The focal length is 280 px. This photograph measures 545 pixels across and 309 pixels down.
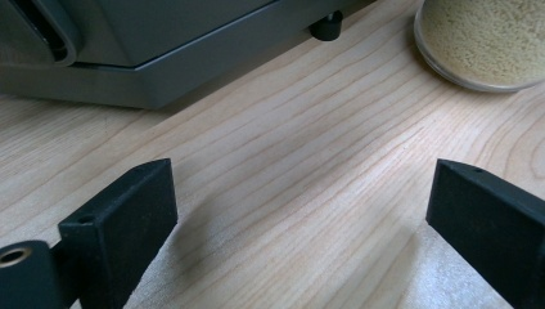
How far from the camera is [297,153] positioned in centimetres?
14.5

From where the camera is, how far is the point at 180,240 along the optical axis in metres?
0.120

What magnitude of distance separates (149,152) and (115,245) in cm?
8.3

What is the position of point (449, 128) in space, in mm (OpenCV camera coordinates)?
(102, -15, 160)

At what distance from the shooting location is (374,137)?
0.154 metres

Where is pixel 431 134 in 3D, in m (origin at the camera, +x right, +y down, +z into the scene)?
(0.089, -0.011, 0.157)

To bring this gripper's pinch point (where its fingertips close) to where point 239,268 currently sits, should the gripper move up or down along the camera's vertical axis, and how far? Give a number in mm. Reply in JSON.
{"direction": "down", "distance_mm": 39}

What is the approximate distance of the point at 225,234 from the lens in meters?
0.122

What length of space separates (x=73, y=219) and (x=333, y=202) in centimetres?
10.3

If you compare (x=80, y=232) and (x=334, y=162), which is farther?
(x=334, y=162)

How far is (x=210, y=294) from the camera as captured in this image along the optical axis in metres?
0.109

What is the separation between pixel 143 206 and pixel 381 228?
0.331 feet

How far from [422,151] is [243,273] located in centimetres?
11.2

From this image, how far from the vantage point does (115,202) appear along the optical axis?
66 mm

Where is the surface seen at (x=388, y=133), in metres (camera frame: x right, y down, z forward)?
(0.065, -0.012, 0.156)

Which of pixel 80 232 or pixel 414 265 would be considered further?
pixel 414 265

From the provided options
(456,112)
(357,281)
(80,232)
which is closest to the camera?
(80,232)

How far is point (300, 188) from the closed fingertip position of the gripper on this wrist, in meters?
0.024

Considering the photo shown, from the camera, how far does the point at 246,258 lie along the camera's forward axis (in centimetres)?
11.7

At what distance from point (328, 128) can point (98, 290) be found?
0.124m

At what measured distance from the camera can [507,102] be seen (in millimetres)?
171

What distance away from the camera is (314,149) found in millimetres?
147

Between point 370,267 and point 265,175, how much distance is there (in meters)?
0.062

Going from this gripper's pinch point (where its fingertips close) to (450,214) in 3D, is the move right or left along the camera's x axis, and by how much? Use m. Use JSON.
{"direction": "right", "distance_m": 0.044}

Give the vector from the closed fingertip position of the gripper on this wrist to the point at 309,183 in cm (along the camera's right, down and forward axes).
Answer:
(0.8, 0.7, 2.4)

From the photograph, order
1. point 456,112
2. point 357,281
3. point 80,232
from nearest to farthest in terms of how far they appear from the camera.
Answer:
1. point 80,232
2. point 357,281
3. point 456,112

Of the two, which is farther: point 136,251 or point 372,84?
point 372,84
